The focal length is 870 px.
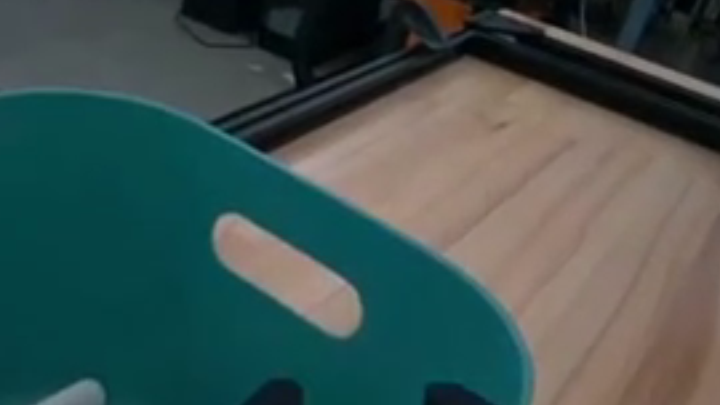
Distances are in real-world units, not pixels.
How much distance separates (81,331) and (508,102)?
486 millimetres

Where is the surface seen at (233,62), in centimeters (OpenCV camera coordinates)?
(-44.0, -47.6, 300.2)

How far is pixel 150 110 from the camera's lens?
277 millimetres

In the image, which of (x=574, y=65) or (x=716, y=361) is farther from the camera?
(x=574, y=65)

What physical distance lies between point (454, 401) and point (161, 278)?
208mm

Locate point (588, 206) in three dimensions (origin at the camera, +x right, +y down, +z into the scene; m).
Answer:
(0.148, 0.004, 0.577)

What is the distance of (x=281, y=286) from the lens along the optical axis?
42.0 cm

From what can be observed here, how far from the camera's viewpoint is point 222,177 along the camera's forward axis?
0.891 feet

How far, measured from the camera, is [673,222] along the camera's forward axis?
0.587 meters

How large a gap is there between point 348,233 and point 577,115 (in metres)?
0.517

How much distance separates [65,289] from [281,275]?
0.490 feet

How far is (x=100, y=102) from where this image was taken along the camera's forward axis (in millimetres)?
276

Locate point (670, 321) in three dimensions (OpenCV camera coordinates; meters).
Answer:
(0.167, 0.065, 0.475)

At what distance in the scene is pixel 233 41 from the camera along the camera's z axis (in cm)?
317.6

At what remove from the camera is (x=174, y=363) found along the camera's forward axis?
0.298 meters

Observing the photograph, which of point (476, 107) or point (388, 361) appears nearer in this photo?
point (388, 361)

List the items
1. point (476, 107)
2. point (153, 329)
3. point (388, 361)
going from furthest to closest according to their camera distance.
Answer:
point (476, 107) → point (153, 329) → point (388, 361)

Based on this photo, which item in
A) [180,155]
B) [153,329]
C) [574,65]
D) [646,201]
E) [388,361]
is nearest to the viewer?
[388,361]

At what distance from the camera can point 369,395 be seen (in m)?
0.252

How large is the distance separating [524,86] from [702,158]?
0.155 meters

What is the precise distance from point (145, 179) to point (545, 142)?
1.415ft

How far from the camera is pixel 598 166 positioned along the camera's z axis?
640 millimetres
